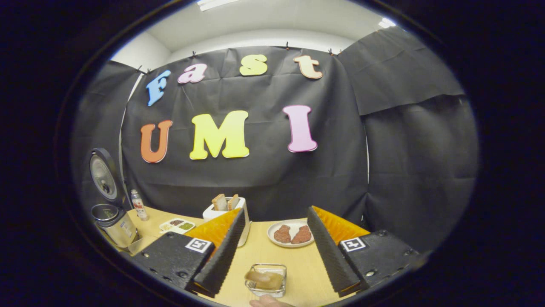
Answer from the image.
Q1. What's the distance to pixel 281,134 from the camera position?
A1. I'd estimate 757 millimetres.

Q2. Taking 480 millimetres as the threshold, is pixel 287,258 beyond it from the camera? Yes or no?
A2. no

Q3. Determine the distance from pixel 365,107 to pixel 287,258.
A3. It comes to 1031 millimetres.

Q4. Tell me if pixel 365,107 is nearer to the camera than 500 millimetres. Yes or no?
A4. no

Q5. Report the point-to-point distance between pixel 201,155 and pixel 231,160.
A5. My estimate is 182 millimetres.

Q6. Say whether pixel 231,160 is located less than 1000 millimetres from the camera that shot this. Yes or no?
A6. yes

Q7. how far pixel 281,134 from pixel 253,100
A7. 305 millimetres

